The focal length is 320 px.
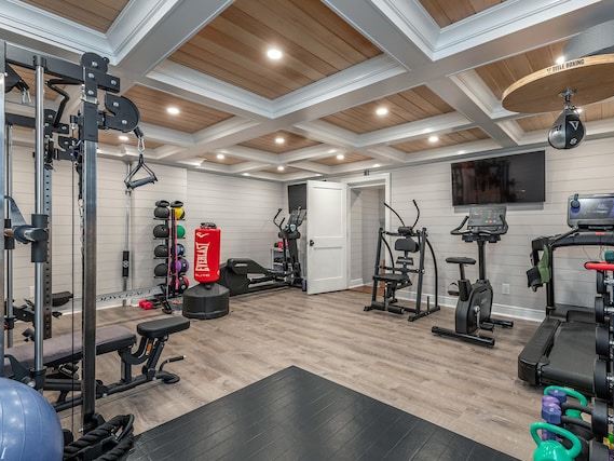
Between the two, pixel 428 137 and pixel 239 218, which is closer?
pixel 428 137

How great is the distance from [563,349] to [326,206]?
443 cm

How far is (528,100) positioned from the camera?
1.88 meters

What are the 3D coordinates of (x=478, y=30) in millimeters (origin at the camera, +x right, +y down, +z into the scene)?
(1079, -1253, 1990)

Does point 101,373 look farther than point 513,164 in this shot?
No

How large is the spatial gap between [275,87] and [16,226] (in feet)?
7.46

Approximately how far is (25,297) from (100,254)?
3.53 feet

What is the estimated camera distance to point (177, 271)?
551 cm

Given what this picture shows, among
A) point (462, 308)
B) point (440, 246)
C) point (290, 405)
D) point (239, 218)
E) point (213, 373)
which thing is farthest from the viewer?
point (239, 218)

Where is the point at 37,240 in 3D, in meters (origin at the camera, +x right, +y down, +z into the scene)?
(-1.17, 0.04, 1.46)

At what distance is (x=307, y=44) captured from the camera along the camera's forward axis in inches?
90.8

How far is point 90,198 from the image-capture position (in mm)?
1658

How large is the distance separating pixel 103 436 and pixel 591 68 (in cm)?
287

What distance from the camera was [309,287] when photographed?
6.20 meters

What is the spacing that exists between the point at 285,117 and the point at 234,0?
164cm

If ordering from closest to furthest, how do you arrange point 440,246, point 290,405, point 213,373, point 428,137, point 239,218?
1. point 290,405
2. point 213,373
3. point 428,137
4. point 440,246
5. point 239,218

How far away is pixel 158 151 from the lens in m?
5.49

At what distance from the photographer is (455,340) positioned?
11.8ft

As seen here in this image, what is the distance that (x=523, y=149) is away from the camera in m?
4.52

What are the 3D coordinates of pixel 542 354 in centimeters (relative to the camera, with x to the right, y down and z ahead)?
(197, 104, 263)

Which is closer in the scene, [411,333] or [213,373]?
[213,373]

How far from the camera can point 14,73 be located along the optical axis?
1.77 m

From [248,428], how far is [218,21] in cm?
258
